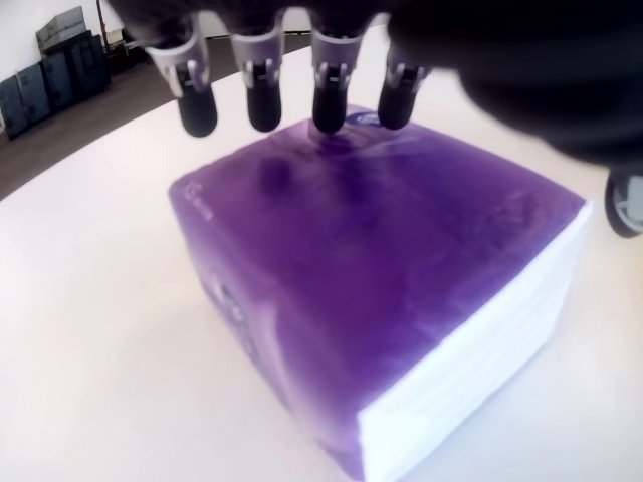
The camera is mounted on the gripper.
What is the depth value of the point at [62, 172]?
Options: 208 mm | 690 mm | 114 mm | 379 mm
379 mm
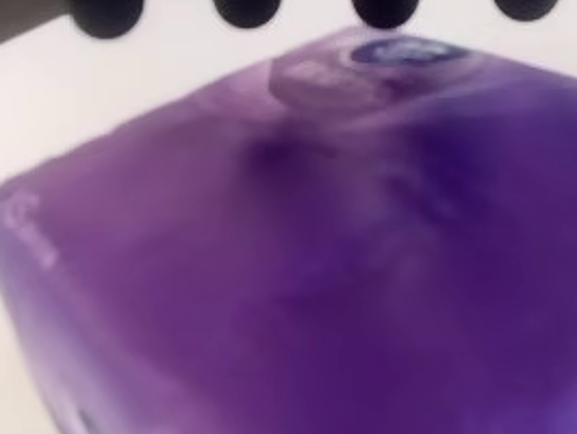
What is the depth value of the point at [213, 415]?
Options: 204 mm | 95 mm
95 mm
